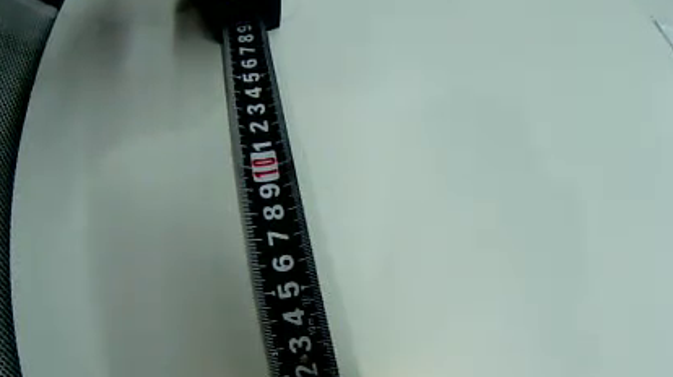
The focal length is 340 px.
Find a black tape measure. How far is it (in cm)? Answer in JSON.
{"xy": [296, 338], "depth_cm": 11.6}
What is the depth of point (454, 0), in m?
0.17
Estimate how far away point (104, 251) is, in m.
0.14
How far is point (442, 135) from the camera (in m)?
0.15
